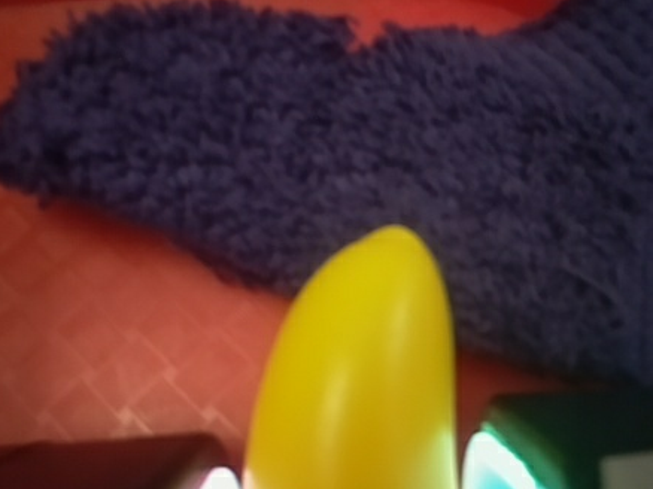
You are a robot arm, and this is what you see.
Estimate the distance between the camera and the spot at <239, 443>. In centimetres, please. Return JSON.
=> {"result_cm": 6.7}
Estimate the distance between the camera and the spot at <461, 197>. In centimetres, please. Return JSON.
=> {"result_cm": 6.6}
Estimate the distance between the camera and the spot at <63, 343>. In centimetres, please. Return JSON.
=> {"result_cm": 7.3}
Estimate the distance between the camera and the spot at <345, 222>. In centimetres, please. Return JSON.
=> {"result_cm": 6.5}
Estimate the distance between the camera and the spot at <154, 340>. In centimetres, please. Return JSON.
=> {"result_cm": 7.3}
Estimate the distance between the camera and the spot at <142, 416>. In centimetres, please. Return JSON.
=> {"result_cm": 6.9}
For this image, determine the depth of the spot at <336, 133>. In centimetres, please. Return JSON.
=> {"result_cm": 6.7}
